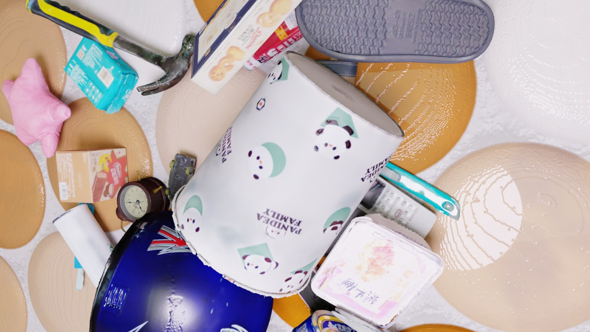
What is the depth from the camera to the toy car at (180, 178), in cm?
75.6
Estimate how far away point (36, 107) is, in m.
0.803
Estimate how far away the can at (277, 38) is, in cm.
65.8
